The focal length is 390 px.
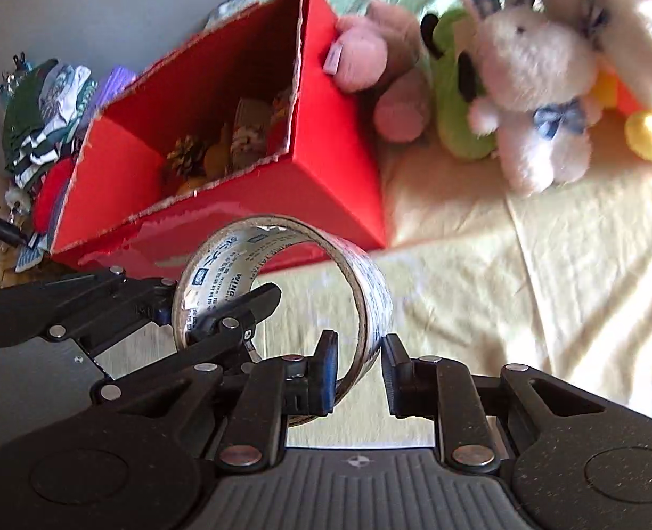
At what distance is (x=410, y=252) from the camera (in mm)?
284

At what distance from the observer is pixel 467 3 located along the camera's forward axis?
0.680 ft

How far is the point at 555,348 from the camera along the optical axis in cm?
21.2

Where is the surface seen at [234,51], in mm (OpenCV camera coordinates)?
(-90, -198, 329)

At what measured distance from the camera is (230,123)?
0.420 metres

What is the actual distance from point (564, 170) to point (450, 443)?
23.1 cm

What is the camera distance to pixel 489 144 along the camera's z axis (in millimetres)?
254

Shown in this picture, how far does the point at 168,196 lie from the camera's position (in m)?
0.460

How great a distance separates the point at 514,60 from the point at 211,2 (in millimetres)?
711

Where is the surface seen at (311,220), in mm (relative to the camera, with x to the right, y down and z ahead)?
(-9, -29, 258)

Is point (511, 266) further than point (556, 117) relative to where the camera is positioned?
Yes

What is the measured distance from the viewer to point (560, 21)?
17.4cm

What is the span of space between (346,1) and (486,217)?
367 mm

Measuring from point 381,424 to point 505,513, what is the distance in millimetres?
225

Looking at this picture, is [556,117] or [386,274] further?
[386,274]

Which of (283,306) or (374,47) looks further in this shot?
(283,306)

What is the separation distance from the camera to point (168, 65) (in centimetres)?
33.9

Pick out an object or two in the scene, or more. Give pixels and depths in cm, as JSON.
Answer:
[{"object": "pale yellow bed sheet", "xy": [573, 296], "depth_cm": 21.6}, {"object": "white rabbit", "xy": [536, 83], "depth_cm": 17.9}]
